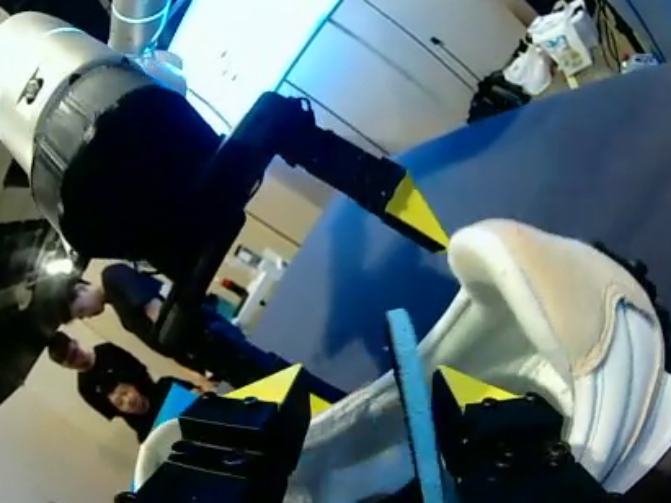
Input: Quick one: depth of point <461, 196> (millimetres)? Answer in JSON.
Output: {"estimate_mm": 353}
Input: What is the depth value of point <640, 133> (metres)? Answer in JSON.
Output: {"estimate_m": 0.160}
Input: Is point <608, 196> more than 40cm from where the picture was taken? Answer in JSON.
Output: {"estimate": false}
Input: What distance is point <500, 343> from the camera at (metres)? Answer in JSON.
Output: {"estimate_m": 0.119}
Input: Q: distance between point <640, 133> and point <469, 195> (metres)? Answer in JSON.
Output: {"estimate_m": 0.196}
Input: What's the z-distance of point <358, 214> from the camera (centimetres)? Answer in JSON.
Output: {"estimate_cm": 67.3}
